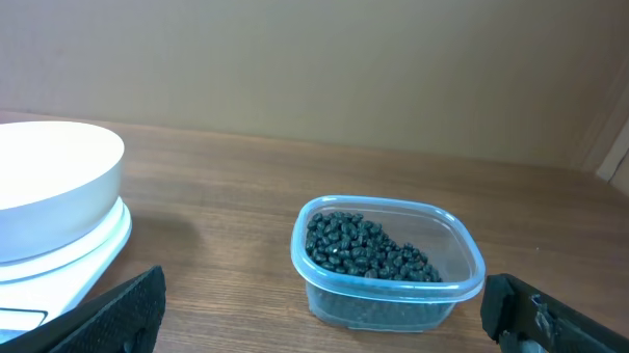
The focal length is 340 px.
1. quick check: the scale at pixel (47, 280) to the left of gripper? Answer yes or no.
Yes
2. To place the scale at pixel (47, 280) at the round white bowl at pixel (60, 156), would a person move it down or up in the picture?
up
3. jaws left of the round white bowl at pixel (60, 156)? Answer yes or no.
No
